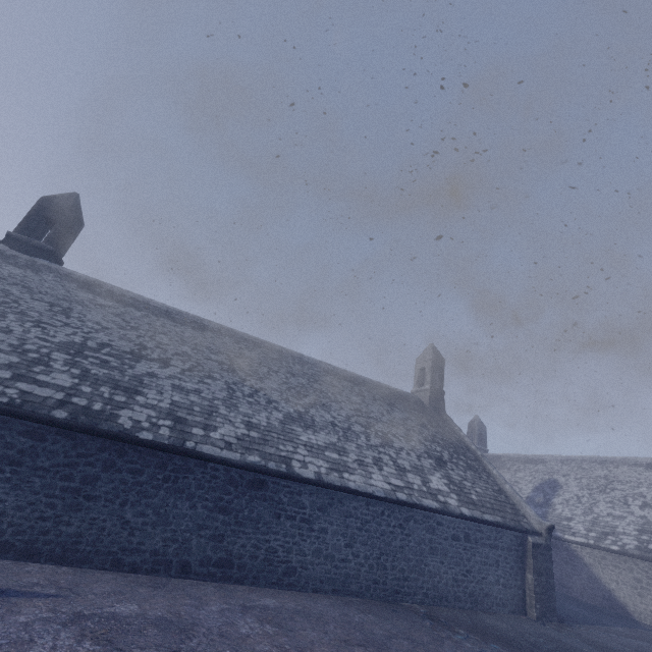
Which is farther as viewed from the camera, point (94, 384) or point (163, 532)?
point (94, 384)

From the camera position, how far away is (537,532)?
531 inches

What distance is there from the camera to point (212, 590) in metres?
7.89

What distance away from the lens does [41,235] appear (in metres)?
15.7

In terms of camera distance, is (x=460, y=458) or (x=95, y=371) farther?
(x=460, y=458)

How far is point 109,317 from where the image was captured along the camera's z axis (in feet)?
43.5

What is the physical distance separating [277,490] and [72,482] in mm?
5160

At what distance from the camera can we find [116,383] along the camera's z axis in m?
9.89

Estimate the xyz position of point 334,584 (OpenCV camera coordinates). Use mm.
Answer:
(257, 7656, 9664)

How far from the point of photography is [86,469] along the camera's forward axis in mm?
8016

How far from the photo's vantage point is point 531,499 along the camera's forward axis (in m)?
24.6

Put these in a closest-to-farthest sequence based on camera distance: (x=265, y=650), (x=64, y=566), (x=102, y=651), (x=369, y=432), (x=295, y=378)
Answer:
1. (x=102, y=651)
2. (x=265, y=650)
3. (x=64, y=566)
4. (x=369, y=432)
5. (x=295, y=378)

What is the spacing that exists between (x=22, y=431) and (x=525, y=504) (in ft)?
60.0

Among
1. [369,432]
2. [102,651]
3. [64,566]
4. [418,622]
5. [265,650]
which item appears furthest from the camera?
[369,432]

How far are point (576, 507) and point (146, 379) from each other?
2730 centimetres

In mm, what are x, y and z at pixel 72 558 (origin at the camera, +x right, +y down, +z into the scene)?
(-5767, 5302, 7426)

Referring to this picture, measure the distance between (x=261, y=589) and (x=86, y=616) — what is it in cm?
445

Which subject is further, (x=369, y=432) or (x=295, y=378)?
(x=295, y=378)

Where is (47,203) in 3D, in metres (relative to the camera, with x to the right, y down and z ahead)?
(-13.17, -5.80, 15.41)

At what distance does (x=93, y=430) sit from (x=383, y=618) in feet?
29.4

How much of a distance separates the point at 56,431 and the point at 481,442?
37791mm

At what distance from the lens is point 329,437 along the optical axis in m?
12.6

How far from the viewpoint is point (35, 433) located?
307 inches
